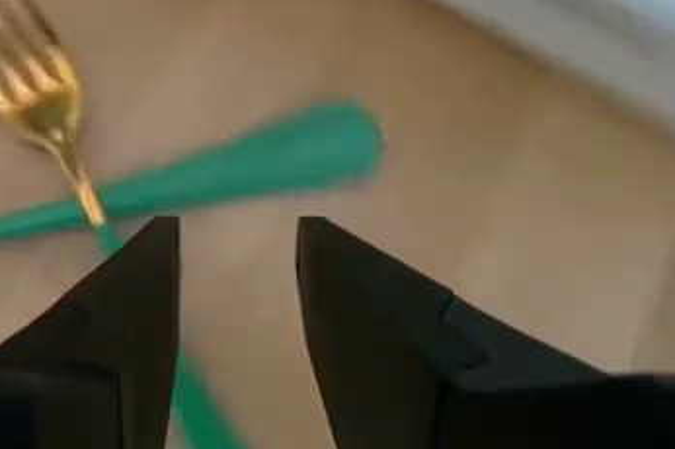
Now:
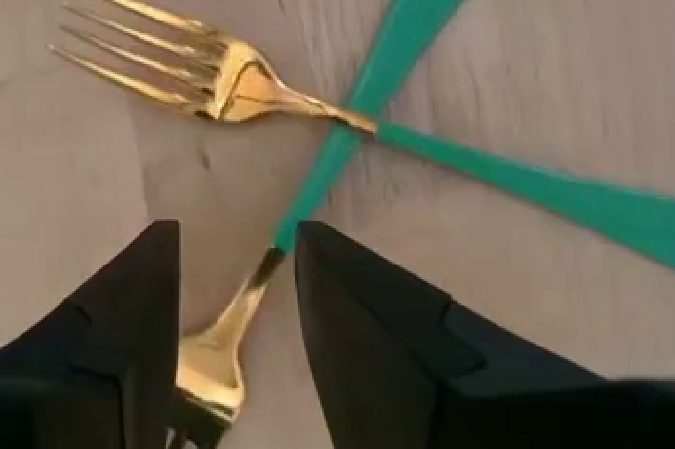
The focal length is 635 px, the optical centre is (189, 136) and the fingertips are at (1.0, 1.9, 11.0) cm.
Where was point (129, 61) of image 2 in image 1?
out of view
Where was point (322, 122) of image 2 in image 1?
[74, 187]
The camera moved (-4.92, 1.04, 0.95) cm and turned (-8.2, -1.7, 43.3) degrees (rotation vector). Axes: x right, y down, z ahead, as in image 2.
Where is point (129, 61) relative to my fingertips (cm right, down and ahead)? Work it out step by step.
Match in image 1: out of view, so can't triangulate
Depth by eye ≈ 16.3 cm
Right of the camera = (x − centre x) × depth / focal length = (129 − 189) × 16.3 / 635 = -1.5 cm
Down from the camera = (y − centre y) × depth / focal length = (61 − 136) × 16.3 / 635 = -1.9 cm
Offset = (right, down, depth) − fingertips = (-1.5, -1.9, 16.3) − (1.0, 1.9, 11.0) = (-2.5, -3.8, 5.3) cm
Between the fingers? no
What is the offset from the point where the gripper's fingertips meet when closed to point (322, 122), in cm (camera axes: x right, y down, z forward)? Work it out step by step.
Match in image 1: (74, 187)
Lens distortion: small
Without the rotation = (74, 187) rotated by (8.2, 1.7, -43.3) degrees = (125, 162)
Disparity in x = 125 − 322 = -197 px
Pixels from centre = 125 − 189 = -64 px
Depth = (focal length × move right − pixels from centre × move ahead) / disparity = (635 × (-4.92) − (-64) × 0.95) / (-197) = (-3124.2 − (-60.8)) / (-197) = -3063.4 / (-197) = 15.6 cm
Right of the camera = (x − centre x) × depth / focal length = (322 − 189) × 15.6 / 635 = 3.3 cm
Down from the camera = (y − centre y) × depth / focal length = (122 − 136) × 15.6 / 635 = -0.3 cm
Offset = (right, down, depth) − fingertips = (3.3, -0.3, 15.6) − (1.0, 1.9, 11.0) = (2.3, -2.2, 4.6) cm
Between the fingers? no
